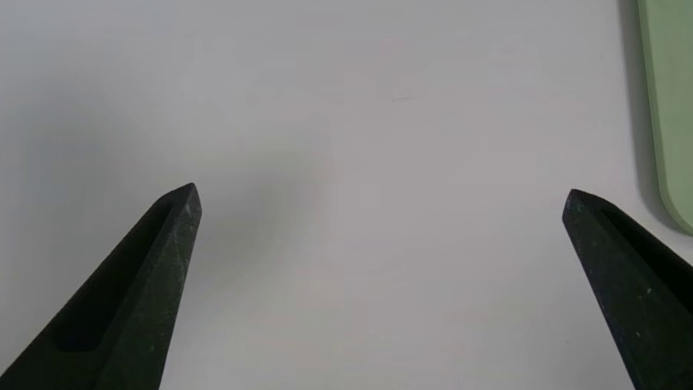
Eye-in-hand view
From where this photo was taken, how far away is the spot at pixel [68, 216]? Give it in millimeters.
294 mm
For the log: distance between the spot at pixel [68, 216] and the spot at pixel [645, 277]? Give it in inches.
12.0 in
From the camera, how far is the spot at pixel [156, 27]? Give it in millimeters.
316 mm
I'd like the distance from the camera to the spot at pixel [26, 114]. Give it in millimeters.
307 mm
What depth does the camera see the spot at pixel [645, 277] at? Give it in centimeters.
8.9 cm
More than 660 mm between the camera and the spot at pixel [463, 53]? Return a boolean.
false
